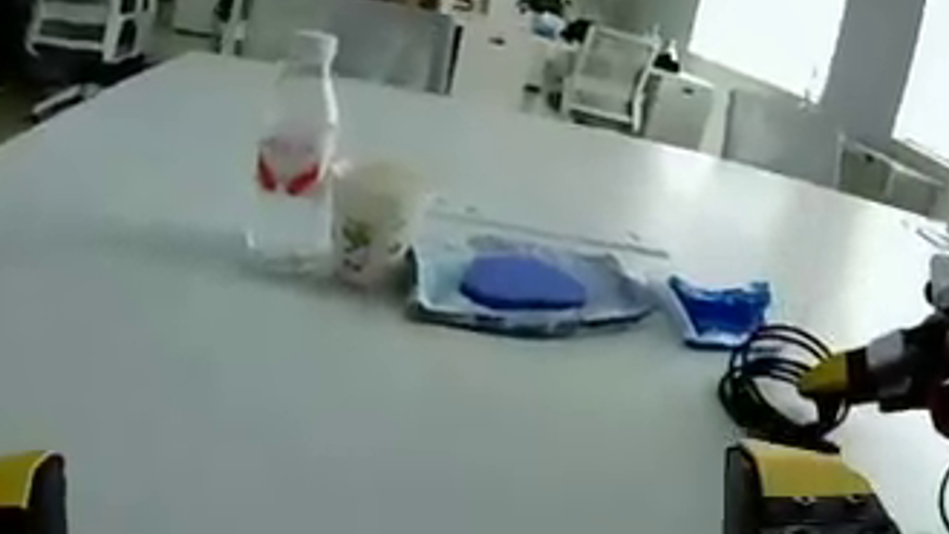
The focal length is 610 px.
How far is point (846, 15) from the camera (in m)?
2.562
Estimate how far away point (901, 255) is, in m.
0.854
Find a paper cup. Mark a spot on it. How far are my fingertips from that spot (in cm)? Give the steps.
Where the fingertips would meet: at (383, 425), depth ≈ 12.4 cm
Paper cup: at (382, 197), depth ≈ 42.5 cm
Forward = object depth − fingertip depth = 42.5 − 12.4 = 30.1 cm
Right of the fingertips ≈ -0.7 cm
Down from the fingertips ≈ -4.5 cm
Total distance = √(forward² + right² + down²) = √(30.1² + (-0.7)² + (-4.5)²) = 30.4 cm
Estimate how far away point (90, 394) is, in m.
0.286
